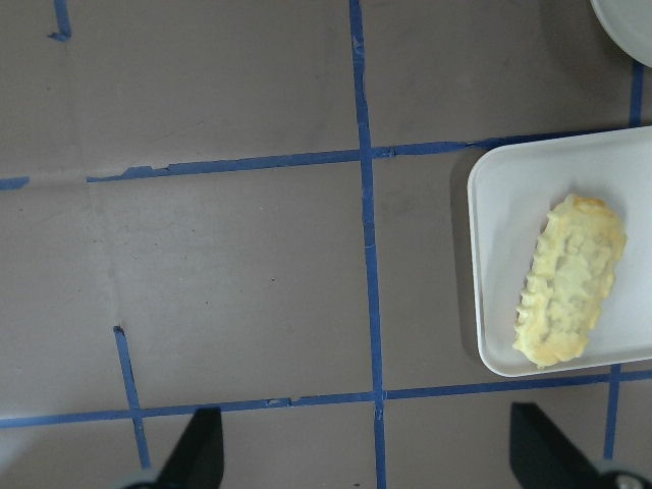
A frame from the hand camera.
Which is the more faraway one, the spot at pixel [91, 393] or the spot at pixel [247, 19]? Answer in JSON.

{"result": "spot at pixel [91, 393]"}

Along the viewing direction, how far away is the spot at pixel [274, 126] (centimetres)? Answer in JSON.

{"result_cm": 41.1}

For the log: distance between the spot at pixel [91, 393] and the spot at pixel [212, 234] (centimetres)? Answer in JSON.

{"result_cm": 20.8}

How far do you reckon the spot at pixel [43, 237] is from the spot at pixel [247, 19] (centimetres)? Answer in JSON.

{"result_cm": 26.7}

In this picture, how far from the camera is the spot at pixel [370, 64] (centimetres)? Answer in JSON.

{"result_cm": 40.0}

